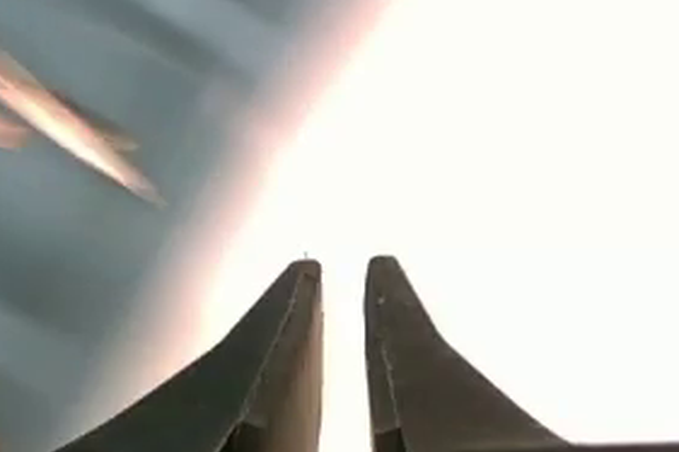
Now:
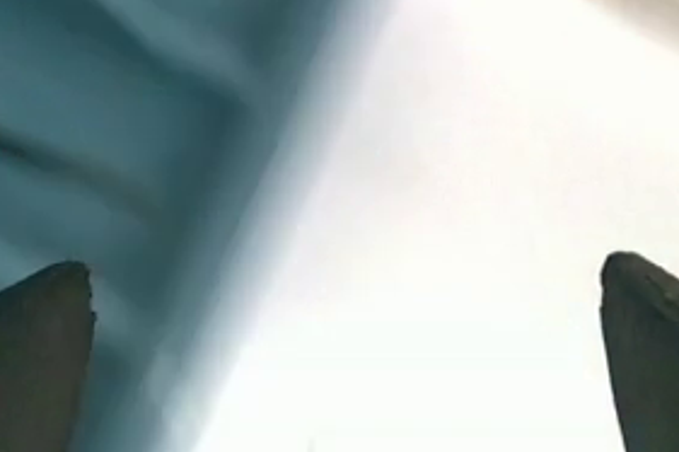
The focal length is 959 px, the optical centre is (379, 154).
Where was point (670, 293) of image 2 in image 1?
on the gripper
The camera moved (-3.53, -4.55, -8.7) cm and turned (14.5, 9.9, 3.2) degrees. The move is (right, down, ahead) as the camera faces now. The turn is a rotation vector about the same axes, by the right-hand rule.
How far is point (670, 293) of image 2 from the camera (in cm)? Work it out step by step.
Match in image 1: it moves with the camera, so can't triangulate
Estimated depth ≈ 12.1 cm
